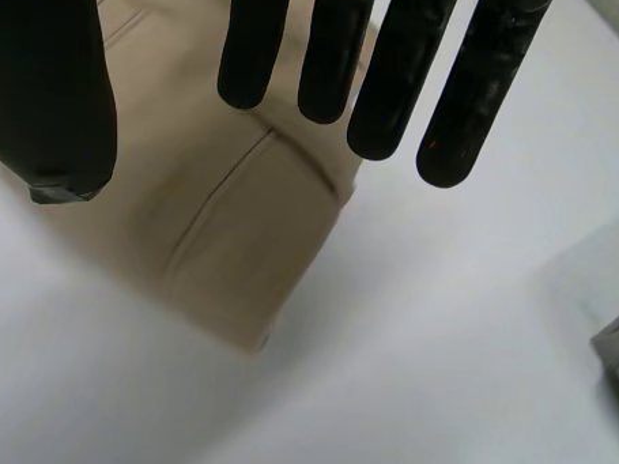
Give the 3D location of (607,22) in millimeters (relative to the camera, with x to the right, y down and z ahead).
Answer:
(351, -248, 643)

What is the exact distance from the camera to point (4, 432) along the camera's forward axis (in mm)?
184

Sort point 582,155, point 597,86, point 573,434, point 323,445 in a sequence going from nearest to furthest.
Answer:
point 323,445 → point 573,434 → point 582,155 → point 597,86

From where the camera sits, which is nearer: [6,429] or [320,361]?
[6,429]

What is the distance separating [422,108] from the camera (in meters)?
0.383

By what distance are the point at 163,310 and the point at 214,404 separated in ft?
0.146

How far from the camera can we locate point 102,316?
0.216 meters

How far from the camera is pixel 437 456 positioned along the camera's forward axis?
0.264 metres

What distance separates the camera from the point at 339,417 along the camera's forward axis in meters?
0.248

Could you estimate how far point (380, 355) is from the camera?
0.898 ft

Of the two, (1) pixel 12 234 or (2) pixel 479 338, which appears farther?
(2) pixel 479 338

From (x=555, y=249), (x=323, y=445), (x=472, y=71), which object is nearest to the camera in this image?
(x=472, y=71)

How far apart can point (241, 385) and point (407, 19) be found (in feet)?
0.540

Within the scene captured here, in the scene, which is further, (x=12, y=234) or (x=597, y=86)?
(x=597, y=86)

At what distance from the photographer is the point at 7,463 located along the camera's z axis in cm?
18.1

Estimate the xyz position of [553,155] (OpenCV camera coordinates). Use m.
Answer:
(0.192, -0.061, 0.435)

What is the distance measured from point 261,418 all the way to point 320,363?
0.040 meters

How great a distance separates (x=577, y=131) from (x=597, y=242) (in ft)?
0.385

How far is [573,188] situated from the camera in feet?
1.397

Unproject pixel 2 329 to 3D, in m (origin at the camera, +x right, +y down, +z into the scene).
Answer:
(-0.116, 0.037, 0.196)

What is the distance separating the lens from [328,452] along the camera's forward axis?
0.783ft

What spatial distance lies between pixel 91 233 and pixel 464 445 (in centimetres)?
20.3

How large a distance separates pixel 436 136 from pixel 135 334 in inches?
5.83
